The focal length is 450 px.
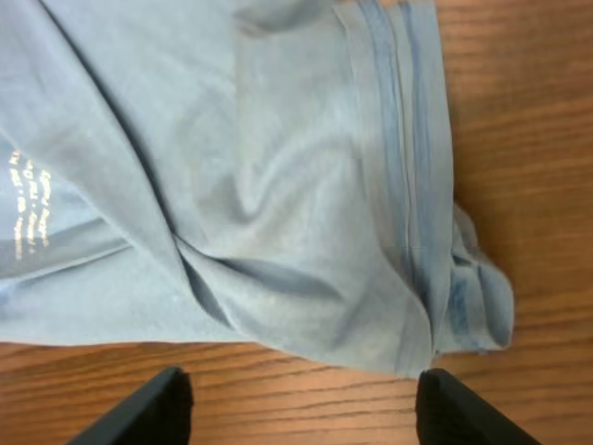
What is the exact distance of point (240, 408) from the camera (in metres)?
0.26

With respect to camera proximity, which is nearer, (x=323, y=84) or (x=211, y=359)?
(x=323, y=84)

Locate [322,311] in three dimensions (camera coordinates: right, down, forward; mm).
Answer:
(13, 46, 227)

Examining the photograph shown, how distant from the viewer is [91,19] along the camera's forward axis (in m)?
0.21

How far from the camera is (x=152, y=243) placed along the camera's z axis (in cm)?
23.8

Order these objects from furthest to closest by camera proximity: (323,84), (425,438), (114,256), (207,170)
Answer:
(114,256), (207,170), (323,84), (425,438)

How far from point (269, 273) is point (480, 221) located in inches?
4.12

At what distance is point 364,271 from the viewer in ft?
0.71

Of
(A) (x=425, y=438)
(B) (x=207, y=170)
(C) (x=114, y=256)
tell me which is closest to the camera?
(A) (x=425, y=438)

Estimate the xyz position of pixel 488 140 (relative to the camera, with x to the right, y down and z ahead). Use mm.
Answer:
(82, -35, 189)

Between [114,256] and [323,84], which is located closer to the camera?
[323,84]

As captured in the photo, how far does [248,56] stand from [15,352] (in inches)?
9.27

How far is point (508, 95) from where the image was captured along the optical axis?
0.18 metres

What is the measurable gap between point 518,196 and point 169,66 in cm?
17.0

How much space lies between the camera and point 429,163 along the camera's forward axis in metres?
0.20

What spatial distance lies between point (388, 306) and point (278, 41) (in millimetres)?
134

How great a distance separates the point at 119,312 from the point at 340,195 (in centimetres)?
14.5

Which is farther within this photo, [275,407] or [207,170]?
[275,407]

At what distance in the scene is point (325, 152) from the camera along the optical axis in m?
0.21

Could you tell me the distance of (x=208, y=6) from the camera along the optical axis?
0.20 meters

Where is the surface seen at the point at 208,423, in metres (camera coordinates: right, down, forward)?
(-0.052, 0.120, 0.263)

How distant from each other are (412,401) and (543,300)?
8.4 centimetres

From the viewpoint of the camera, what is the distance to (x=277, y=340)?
0.779 ft
